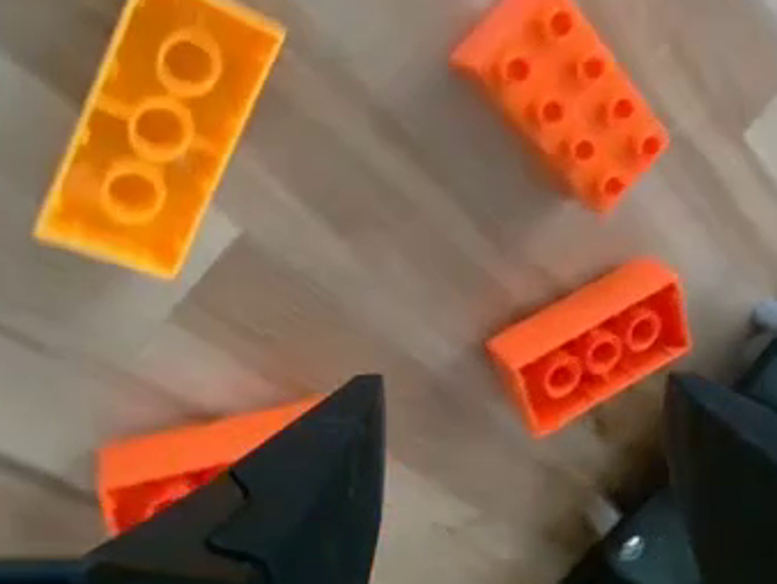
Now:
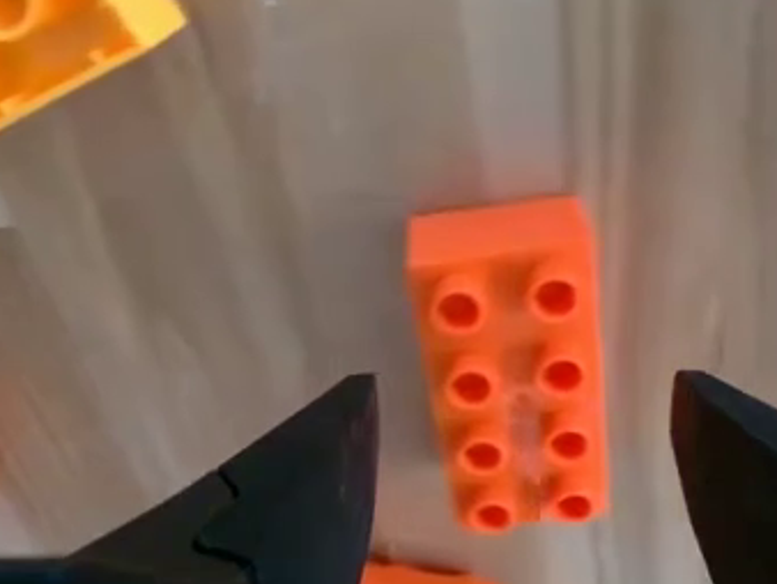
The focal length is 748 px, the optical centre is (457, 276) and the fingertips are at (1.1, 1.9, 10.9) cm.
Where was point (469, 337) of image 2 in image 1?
[533, 81]
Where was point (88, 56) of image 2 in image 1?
[259, 63]
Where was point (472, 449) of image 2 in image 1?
[577, 150]
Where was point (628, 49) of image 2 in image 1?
out of view
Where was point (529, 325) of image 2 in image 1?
[558, 51]
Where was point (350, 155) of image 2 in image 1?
[395, 42]
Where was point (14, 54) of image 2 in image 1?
[218, 93]
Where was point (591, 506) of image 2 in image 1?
[658, 139]
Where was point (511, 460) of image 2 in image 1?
[599, 143]
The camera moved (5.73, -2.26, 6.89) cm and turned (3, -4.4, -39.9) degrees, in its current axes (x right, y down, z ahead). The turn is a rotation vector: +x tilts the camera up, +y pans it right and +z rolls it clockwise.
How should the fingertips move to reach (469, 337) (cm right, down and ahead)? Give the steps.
In image 1: (533, 81)
Lens distortion: small
Corrected for the turn = (533, 81) rotated by (-3, 4.4, 39.9) degrees = (682, 230)
Disparity in x = 682 - 469 = 213 px
Pixels from centre = 682 - 457 = 225 px
Depth = (focal length * move right - pixels from centre * move ahead) / disparity = (748 * 5.73 - 225 * 6.89) / 213 = (4286.04 - 1550.25) / 213 = 2735.79 / 213 = 12.8 cm
Right of the camera = (x - centre x) * depth / focal length = (469 - 457) * 12.8 / 748 = 0.2 cm
Down from the camera = (y - centre y) * depth / focal length = (337 - 276) * 12.8 / 748 = 1.0 cm
From the fingertips = (right, down, depth) - fingertips = (0.2, 1.0, 12.8) - (1.1, 1.9, 10.9) = (-0.9, -0.9, 1.9) cm
Would closing now pinch that exact spot? no
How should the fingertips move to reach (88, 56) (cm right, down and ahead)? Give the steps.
In image 1: (259, 63)
Lens distortion: small
Corrected for the turn = (259, 63) rotated by (-3, 4.4, 39.9) degrees = (482, 47)
Disparity in x = 482 - 88 = 394 px
Pixels from centre = 482 - 457 = 25 px
Depth = (focal length * move right - pixels from centre * move ahead) / disparity = (748 * 5.73 - 25 * 6.89) / 394 = (4286.04 - 172.25) / 394 = 4113.79 / 394 = 10.4 cm
Right of the camera = (x - centre x) * depth / focal length = (88 - 457) * 10.4 / 748 = -5.1 cm
Down from the camera = (y - centre y) * depth / focal length = (56 - 276) * 10.4 / 748 = -3.1 cm
From the fingertips = (right, down, depth) - fingertips = (-5.1, -3.1, 10.4) - (1.1, 1.9, 10.9) = (-6.2, -5.0, -0.5) cm
Would closing now pinch that exact spot? no
